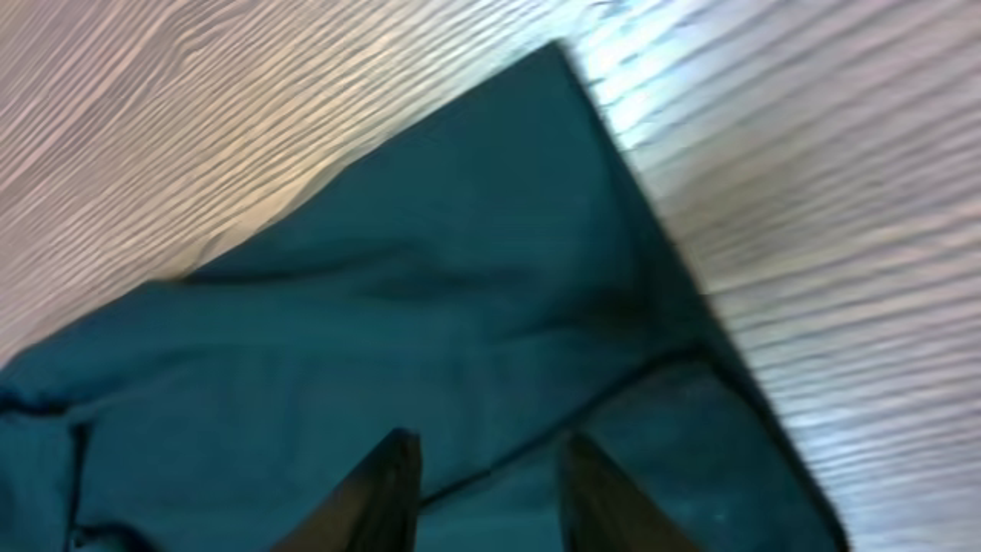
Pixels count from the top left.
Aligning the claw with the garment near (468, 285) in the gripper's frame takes 1 cm to the left and 3 cm down.
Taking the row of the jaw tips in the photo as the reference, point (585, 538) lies below it.
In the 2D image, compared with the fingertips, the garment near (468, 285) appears higher.
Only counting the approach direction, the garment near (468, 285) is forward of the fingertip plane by 14 cm.
